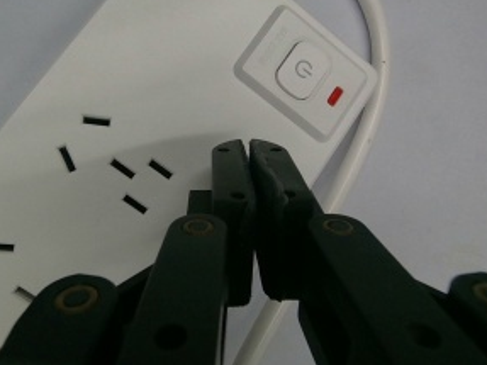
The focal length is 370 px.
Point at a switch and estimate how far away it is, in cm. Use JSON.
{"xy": [301, 72], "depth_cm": 11.8}
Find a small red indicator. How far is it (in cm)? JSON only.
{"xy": [336, 94], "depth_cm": 12.0}
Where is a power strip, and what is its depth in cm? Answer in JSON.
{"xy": [182, 77], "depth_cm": 11.3}
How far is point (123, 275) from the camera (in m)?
0.108
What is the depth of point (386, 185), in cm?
15.3
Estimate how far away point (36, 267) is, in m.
0.104
